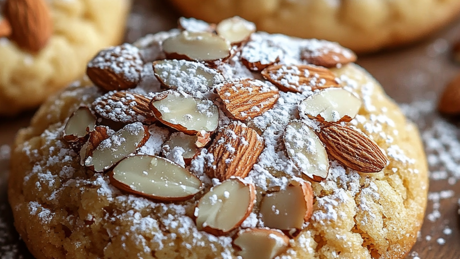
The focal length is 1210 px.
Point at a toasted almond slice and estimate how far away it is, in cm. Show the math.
Pixel: (154, 178)
Edge pixels: (110, 171), (201, 188)
Size in the image = √((201 - 110)² + (188 - 171)²) = 93 px
Physical size ≈ 1.9 cm
Distance from the camera = focal length × physical size / size in the image = 1210 × 1.9 / 93 = 24.7 cm
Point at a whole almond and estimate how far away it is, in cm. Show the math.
Pixel: (352, 148)
Edge pixels: (321, 130), (385, 167)
Size in the image = √((385 - 321)² + (167 - 130)²) = 74 px
Physical size ≈ 1.6 cm
Distance from the camera = focal length × physical size / size in the image = 1210 × 1.6 / 74 = 26.2 cm
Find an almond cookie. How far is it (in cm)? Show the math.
Pixel: (221, 181)
Edge pixels: (12, 184), (427, 177)
Size in the image = √((427 - 12)² + (184 - 177)²) = 415 px
Physical size ≈ 8.9 cm
Distance from the camera = focal length × physical size / size in the image = 1210 × 8.9 / 415 = 25.9 cm
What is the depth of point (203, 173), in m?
0.26
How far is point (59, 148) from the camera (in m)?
0.27
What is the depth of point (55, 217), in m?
0.26
